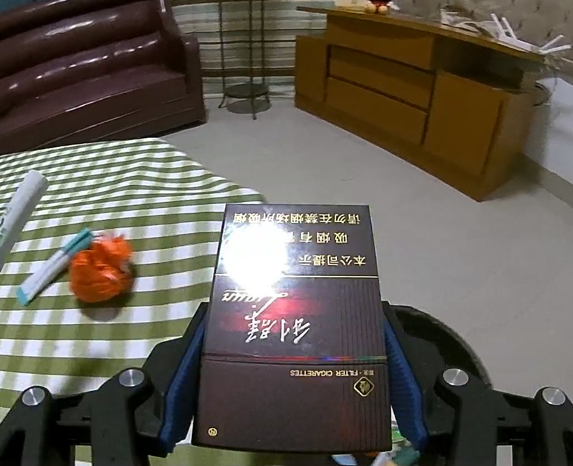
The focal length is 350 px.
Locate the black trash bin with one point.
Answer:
[459, 362]

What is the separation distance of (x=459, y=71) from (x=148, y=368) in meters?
1.550

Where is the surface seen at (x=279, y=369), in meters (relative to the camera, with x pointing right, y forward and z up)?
(-0.002, 0.087, -0.036)

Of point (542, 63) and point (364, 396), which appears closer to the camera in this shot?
point (364, 396)

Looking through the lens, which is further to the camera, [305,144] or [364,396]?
[305,144]

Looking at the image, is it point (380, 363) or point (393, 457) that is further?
point (393, 457)

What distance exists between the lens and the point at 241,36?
1919 millimetres

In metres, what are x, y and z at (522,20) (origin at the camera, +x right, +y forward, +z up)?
(1.098, 1.123, 0.993)

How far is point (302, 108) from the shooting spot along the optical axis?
6.748 ft

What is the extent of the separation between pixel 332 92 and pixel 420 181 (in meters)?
0.720

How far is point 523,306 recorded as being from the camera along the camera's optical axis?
888 mm

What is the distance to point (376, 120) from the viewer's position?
1.607 meters

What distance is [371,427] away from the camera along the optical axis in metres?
0.077

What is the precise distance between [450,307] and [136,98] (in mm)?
1695

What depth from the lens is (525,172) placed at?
150.0cm

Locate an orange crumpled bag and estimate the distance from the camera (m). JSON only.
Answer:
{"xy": [101, 272], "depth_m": 0.202}

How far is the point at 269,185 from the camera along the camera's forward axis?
1.408 metres

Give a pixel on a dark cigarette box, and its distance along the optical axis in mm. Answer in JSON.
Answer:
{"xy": [296, 323], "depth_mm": 95}

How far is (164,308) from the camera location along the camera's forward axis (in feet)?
0.701

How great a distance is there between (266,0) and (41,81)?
4.738 ft
